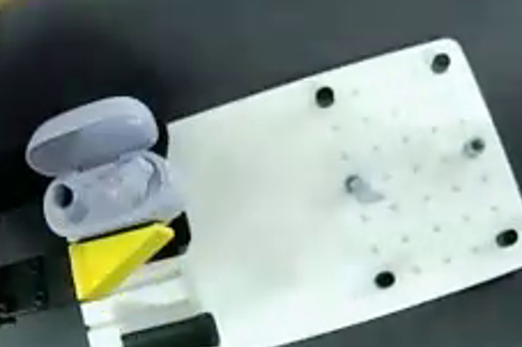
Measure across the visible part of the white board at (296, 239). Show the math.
Physical size: about 15.8 cm
Opposite edges: (249, 97), (326, 331)
Size in pixels = sqrt((326 - 249)^2 + (331 - 97)^2) = 246 px
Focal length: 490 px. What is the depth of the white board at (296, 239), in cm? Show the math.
Distance = focal length * physical size / size in pixels = 490 * 15.8 / 246 = 31.5 cm
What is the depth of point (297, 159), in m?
0.31
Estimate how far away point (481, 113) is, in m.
0.30
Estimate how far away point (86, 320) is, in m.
0.30
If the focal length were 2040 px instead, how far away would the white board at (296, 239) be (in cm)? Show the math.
Distance = focal length * physical size / size in pixels = 2040 * 15.8 / 246 = 131.0 cm
